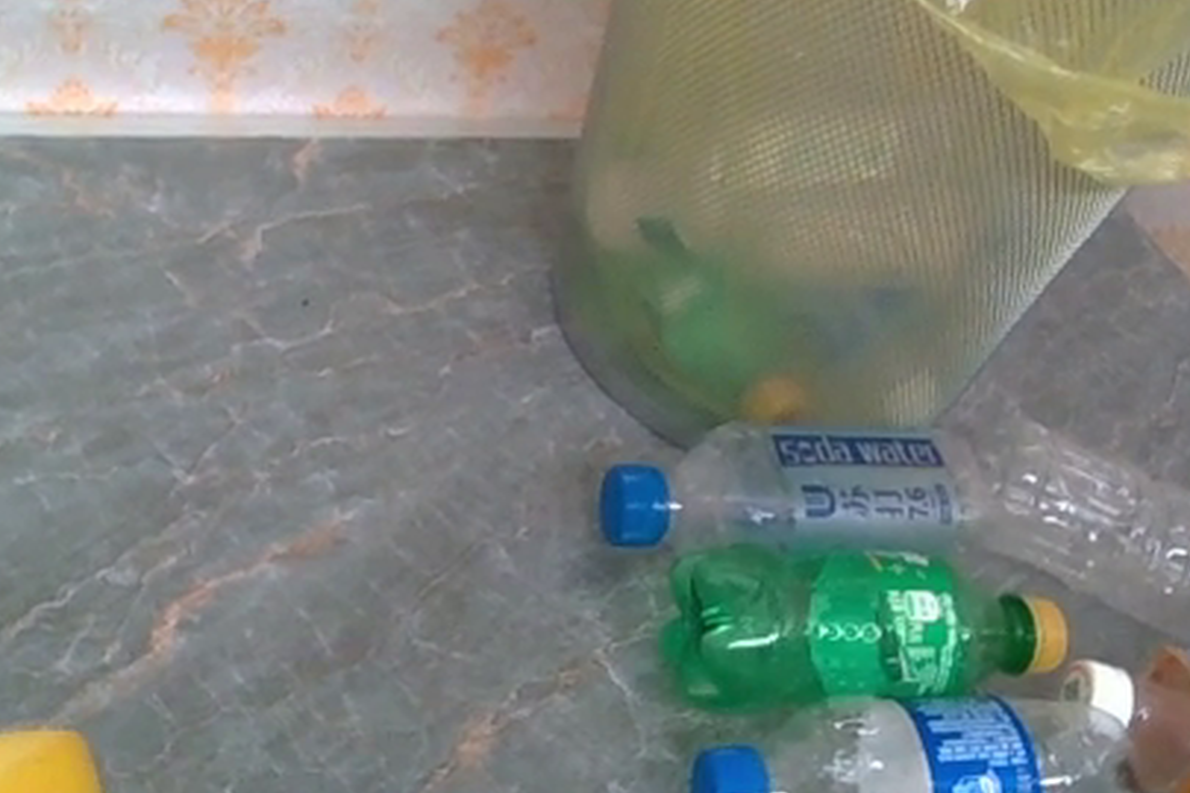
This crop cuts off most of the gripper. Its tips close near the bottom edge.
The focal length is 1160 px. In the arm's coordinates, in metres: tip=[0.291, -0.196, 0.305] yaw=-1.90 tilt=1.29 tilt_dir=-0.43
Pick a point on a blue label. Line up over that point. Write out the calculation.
Blue label: pixel (988, 788)
Going straight down, the gripper lands: below the picture
Offset right in the picture: about 0.192 m
Offset up in the picture: about 0.140 m
Picture right, in the arm's axes = (cos(yaw), sin(yaw)) = (cos(-1.90), sin(-1.90)) = (-0.323, -0.946)
Picture up, in the arm's axes = (-sin(yaw), cos(yaw)) = (0.946, -0.323)
Move = offset right * picture right + offset up * picture up = 0.192 * (-0.323, -0.946) + 0.140 * (0.946, -0.323) = (0.070, -0.227) m
Target = tip + move = (0.291, -0.196) + (0.070, -0.227) = (0.361, -0.423) m
Length of the move = sqrt(0.070^2 + (-0.227)^2) = 0.238 m
Lined up before moving (within 0.02 m)? 0.238 >= 0.02, so no
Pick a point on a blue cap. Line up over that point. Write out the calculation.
Blue cap: pixel (727, 773)
Going straight down, the gripper lands: below the picture
Offset right in the picture: about 0.106 m
Offset up in the picture: about 0.140 m
Picture right, in the arm's axes = (cos(yaw), sin(yaw)) = (cos(-1.90), sin(-1.90)) = (-0.323, -0.946)
Picture up, in the arm's axes = (-sin(yaw), cos(yaw)) = (0.946, -0.323)
Move = offset right * picture right + offset up * picture up = 0.106 * (-0.323, -0.946) + 0.140 * (0.946, -0.323) = (0.098, -0.145) m
Target = tip + move = (0.291, -0.196) + (0.098, -0.145) = (0.389, -0.341) m
Length of the move = sqrt(0.098^2 + (-0.145)^2) = 0.175 m
Lined up before moving (within 0.02 m)? 0.175 >= 0.02, so no
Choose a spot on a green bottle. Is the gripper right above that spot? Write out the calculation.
Green bottle: pixel (771, 632)
Going straight down, the gripper lands: below the picture
Offset right in the picture: about 0.119 m
Offset up in the picture: about 0.189 m
Picture right, in the arm's axes = (cos(yaw), sin(yaw)) = (cos(-1.90), sin(-1.90)) = (-0.323, -0.946)
Picture up, in the arm's axes = (-sin(yaw), cos(yaw)) = (0.946, -0.323)
Move = offset right * picture right + offset up * picture up = 0.119 * (-0.323, -0.946) + 0.189 * (0.946, -0.323) = (0.140, -0.174) m
Target = tip + move = (0.291, -0.196) + (0.140, -0.174) = (0.431, -0.370) m
Length of the move = sqrt(0.140^2 + (-0.174)^2) = 0.223 m
Lined up (within 0.02 m)? 0.223 >= 0.02, so no
